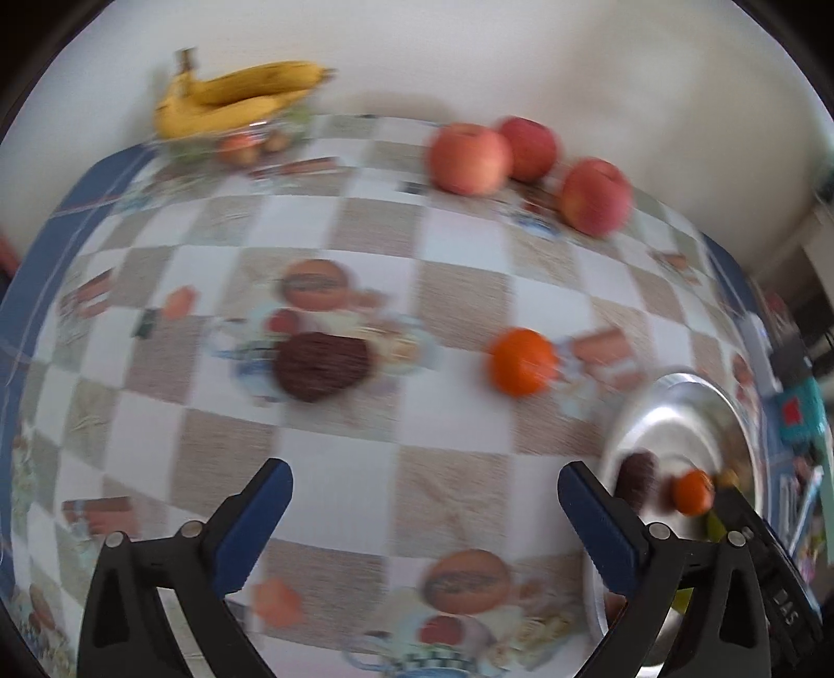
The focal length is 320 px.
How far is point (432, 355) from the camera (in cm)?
19.0
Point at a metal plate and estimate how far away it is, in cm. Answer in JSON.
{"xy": [682, 418], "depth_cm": 19.7}
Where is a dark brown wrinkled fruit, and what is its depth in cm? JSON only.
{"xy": [314, 365], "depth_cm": 14.9}
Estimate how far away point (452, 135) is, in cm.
21.2
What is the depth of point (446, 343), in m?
0.194
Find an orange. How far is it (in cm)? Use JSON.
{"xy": [522, 359], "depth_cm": 16.2}
